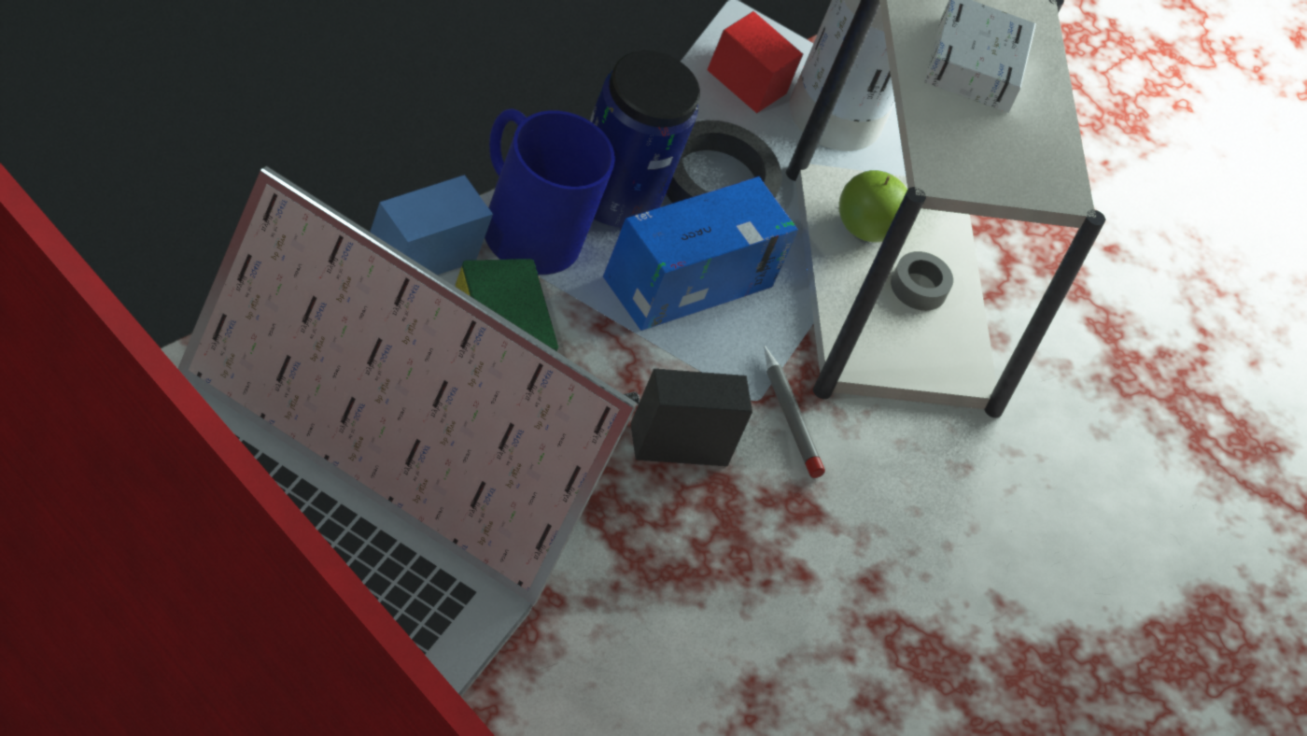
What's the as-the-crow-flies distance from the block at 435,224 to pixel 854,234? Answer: 1.3 feet
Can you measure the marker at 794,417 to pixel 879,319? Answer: 0.5 feet
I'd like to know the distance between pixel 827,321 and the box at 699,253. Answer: 0.5 feet
